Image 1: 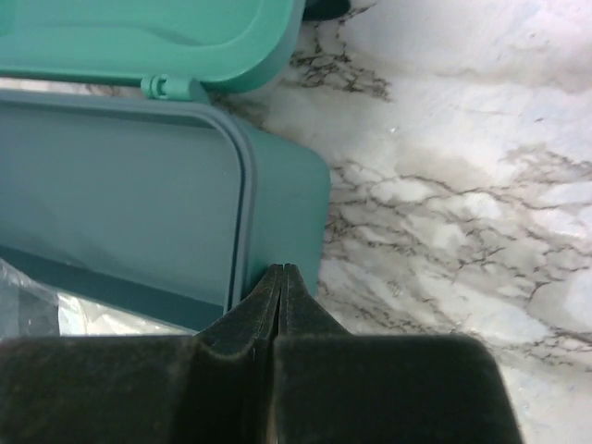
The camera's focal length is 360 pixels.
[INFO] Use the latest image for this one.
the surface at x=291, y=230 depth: 17.4 cm
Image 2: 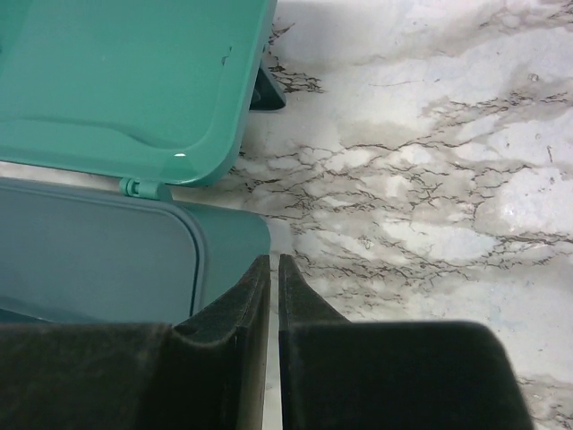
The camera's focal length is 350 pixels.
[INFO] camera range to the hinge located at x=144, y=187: 15.2 cm
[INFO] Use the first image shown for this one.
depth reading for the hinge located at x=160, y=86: 13.7 cm
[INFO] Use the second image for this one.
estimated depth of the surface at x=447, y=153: 24.5 cm
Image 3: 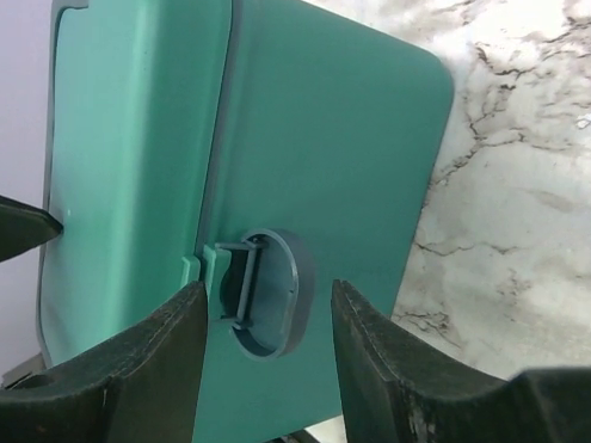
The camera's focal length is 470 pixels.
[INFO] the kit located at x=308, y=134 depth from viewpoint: 18.0 cm
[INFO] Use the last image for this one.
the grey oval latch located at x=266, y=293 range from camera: 17.1 cm
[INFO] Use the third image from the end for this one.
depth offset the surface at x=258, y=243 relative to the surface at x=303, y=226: -5.5 cm
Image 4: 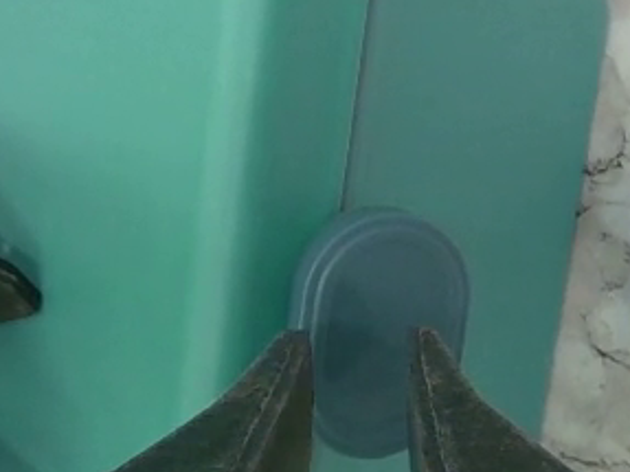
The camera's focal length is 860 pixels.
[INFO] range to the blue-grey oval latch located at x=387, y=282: 16.3 cm
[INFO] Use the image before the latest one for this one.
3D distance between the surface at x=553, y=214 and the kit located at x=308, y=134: 10.6 cm
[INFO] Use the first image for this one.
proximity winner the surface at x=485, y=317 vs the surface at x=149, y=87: the surface at x=149, y=87
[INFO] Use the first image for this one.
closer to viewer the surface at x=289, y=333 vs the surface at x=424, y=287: the surface at x=289, y=333
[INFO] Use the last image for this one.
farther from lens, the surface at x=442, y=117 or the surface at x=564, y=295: the surface at x=564, y=295
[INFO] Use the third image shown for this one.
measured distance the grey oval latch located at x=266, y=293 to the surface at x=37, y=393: 10.9 cm
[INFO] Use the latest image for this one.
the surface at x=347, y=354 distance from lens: 16.3 cm
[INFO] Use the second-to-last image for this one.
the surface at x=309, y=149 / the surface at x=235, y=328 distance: 7.5 cm
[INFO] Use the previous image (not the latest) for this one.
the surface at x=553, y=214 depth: 19.3 cm
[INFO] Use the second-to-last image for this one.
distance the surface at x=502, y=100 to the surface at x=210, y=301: 15.4 cm
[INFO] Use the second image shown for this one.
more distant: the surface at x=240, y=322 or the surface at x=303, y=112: the surface at x=303, y=112
